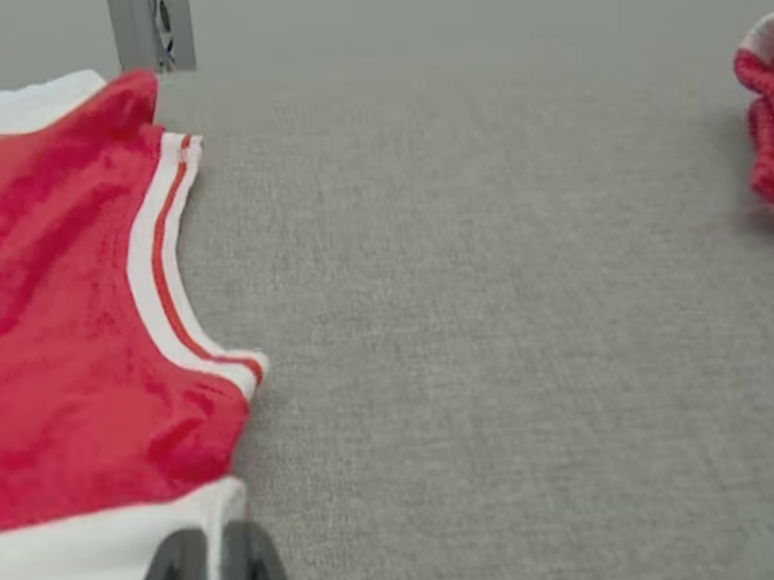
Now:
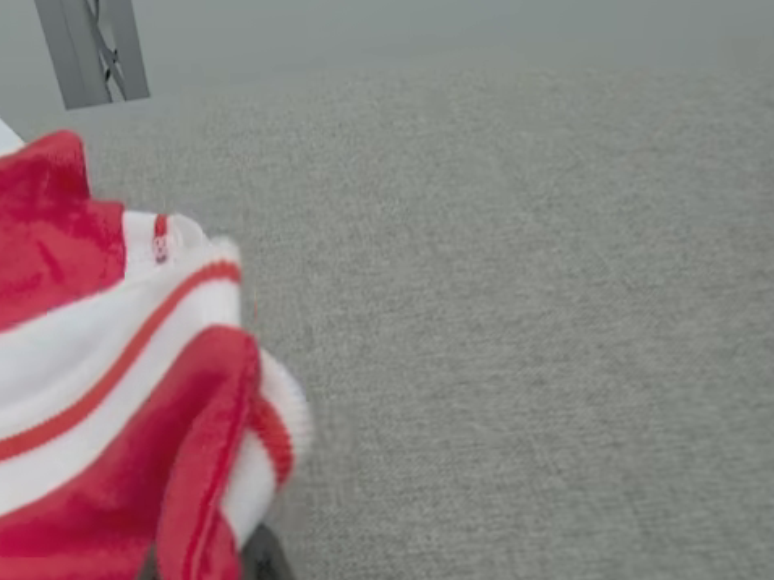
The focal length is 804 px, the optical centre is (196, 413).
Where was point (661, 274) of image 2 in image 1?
[562, 169]
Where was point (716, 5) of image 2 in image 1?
[690, 28]
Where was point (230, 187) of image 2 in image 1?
[269, 116]
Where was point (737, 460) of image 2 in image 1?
[584, 261]
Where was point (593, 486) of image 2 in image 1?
[491, 270]
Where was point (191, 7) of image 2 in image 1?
[238, 8]
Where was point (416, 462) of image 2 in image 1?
[383, 258]
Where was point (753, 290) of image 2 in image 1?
[621, 179]
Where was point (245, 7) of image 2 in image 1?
[284, 11]
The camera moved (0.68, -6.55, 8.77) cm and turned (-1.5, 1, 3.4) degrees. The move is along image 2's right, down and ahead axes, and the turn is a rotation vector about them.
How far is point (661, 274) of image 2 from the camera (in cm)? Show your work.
In image 1: (562, 169)
Lens distortion: small
With the camera's turn undone = (562, 169) rotated by (1.5, -1, -3.4) degrees = (533, 127)
Parallax in y = 127 − 274 = -147 px
Pixels from centre = 127 − 413 = -286 px
Depth = (focal length × move down − pixels from centre × move ahead) ÷ parallax = (804 × (-6.55) − (-286) × 8.77) ÷ (-147) = (-5266.2 − (-2508.22)) ÷ (-147) = -2757.98 ÷ (-147) = 18.8 cm
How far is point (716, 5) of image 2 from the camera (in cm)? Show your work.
In image 1: (690, 28)
Lens distortion: too large to triangulate
Depth ≈ 54.3 cm
